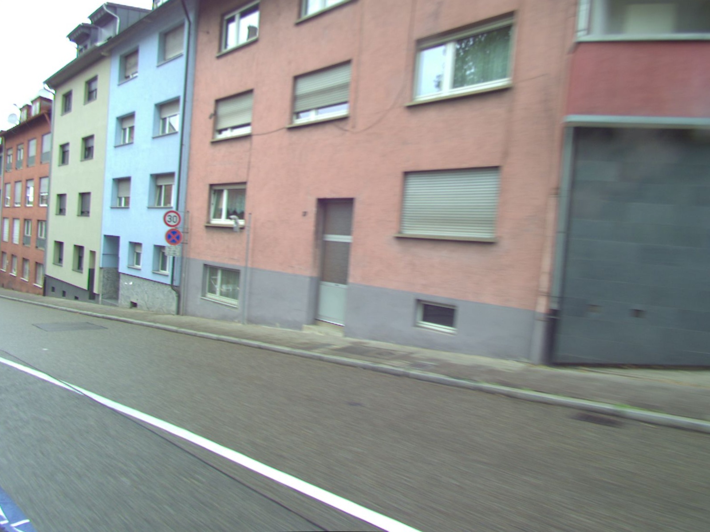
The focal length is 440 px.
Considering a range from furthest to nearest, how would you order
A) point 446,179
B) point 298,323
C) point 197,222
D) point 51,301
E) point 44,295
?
point 44,295 > point 51,301 > point 197,222 > point 298,323 > point 446,179

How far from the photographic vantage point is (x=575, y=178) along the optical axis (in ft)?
24.3

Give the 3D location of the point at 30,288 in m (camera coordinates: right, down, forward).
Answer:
(-22.07, 1.47, 29.16)

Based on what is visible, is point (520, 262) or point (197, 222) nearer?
point (520, 262)

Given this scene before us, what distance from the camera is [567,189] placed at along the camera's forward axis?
24.2 feet

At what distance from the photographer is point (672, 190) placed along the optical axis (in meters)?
7.00

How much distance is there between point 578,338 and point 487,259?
6.47 ft

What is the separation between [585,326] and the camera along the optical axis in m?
7.24

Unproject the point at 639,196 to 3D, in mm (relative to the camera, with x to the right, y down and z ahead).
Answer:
(4398, -1053, 7059)

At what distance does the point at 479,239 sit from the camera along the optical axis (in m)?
8.39

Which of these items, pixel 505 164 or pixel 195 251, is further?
pixel 195 251

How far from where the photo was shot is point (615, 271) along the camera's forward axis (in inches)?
284

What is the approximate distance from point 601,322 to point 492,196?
281 centimetres

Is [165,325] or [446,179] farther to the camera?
[165,325]

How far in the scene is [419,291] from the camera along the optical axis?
30.4 ft

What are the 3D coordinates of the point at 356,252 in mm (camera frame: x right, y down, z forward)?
(37, -308, 10385)

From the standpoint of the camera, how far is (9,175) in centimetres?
3439

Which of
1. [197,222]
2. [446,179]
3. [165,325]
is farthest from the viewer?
[197,222]

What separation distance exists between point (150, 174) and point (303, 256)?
952cm

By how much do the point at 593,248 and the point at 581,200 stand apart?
0.77 meters

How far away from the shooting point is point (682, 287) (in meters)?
6.93

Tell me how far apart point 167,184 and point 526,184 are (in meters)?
13.7

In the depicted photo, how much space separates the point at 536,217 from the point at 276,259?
22.9 feet
